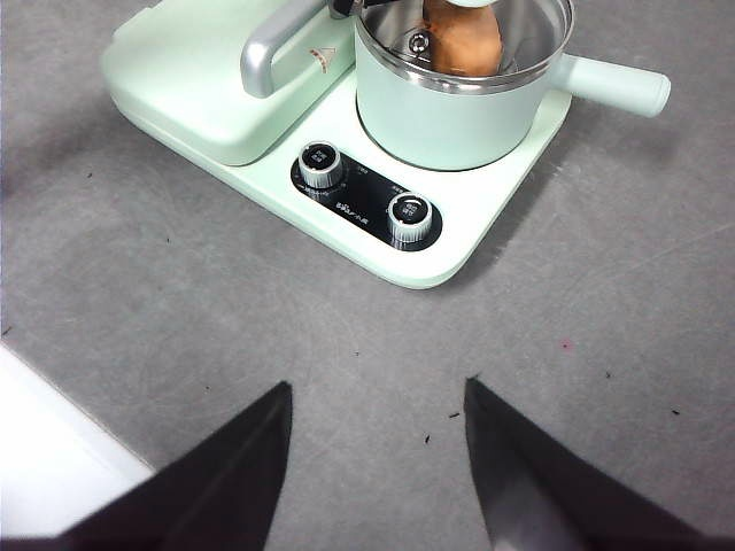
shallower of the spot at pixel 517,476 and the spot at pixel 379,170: the spot at pixel 517,476
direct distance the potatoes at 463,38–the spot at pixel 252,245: 0.24 metres
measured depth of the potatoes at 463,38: 0.37 metres
